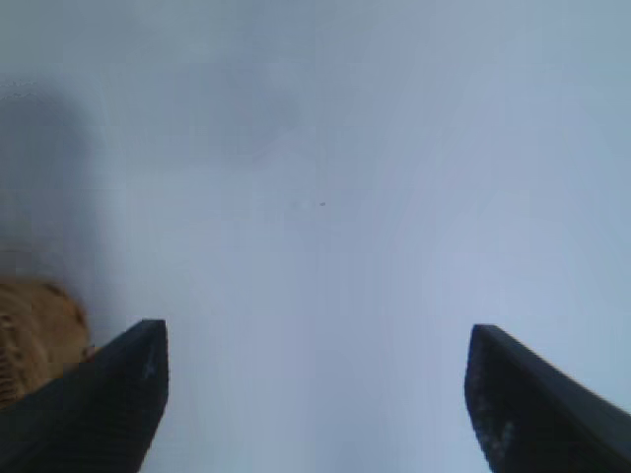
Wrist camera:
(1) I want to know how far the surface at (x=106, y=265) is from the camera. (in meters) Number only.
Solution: 0.314
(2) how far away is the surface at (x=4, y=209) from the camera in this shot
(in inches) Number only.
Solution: 12.3
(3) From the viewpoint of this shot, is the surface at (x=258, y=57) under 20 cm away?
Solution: Nope
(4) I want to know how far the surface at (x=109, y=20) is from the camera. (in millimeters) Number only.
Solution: 304
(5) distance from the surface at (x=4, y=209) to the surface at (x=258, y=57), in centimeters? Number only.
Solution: 18.1
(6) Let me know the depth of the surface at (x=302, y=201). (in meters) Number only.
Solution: 0.309
